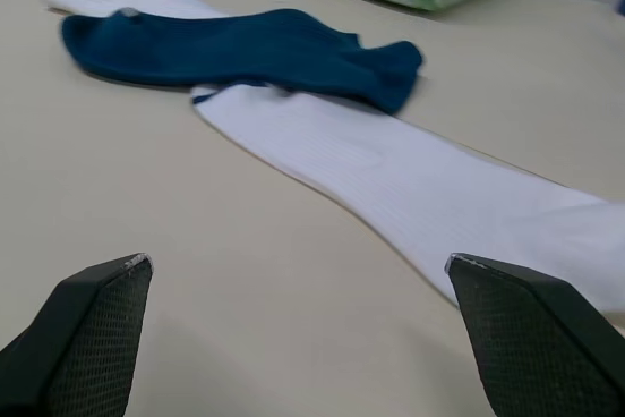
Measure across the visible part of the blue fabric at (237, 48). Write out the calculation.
True size ≈ 20.6 cm
Edges: (61, 28), (416, 70)
Size in pixels = sqrt((416 - 61)^2 + (70 - 28)^2) = 357 px
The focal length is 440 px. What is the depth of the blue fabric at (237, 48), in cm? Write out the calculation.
Distance from the camera = focal length * true size / size in pixels = 440 * 20.6 / 357 = 25.4 cm
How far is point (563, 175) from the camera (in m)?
0.205
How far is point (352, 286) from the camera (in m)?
0.147
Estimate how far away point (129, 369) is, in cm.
8.4
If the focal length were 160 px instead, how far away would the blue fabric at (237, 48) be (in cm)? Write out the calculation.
Distance from the camera = focal length * true size / size in pixels = 160 * 20.6 / 357 = 9.2 cm
